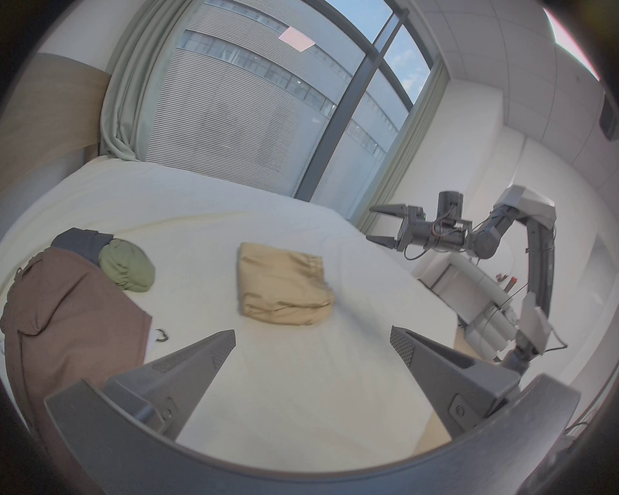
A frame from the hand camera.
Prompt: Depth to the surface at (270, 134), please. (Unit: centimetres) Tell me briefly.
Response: From the lens, the surface at (270, 134) is about 111.5 cm away.

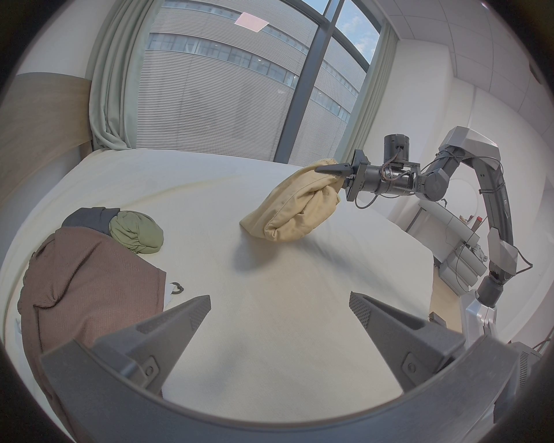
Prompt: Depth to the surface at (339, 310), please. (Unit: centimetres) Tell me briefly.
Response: From the lens, the surface at (339, 310) is about 27.0 cm away.

